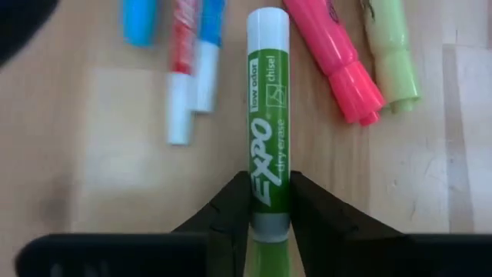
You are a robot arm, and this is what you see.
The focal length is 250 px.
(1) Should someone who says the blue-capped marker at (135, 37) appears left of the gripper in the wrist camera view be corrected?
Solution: no
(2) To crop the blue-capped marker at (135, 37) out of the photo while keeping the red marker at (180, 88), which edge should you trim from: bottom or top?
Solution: top
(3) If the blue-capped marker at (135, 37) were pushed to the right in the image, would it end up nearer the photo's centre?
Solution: yes
